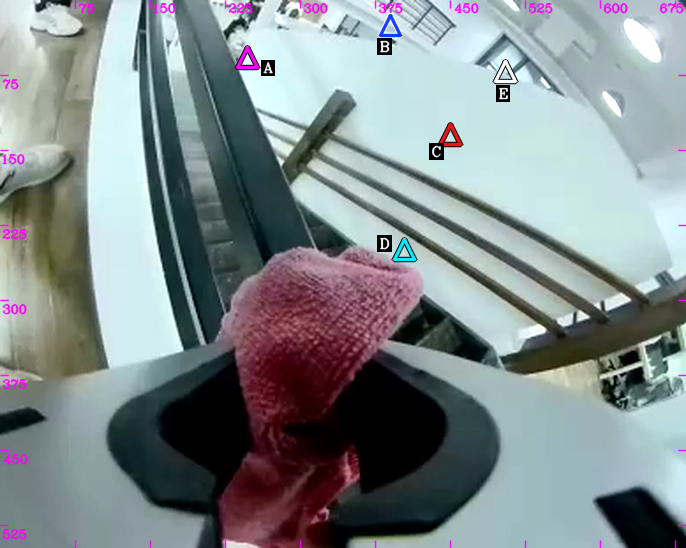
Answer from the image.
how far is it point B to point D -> approximately 6.32 metres
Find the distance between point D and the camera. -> approximately 1.79 metres
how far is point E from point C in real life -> approximately 7.29 metres
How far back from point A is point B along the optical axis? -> approximately 1.96 metres
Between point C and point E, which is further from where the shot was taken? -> point E
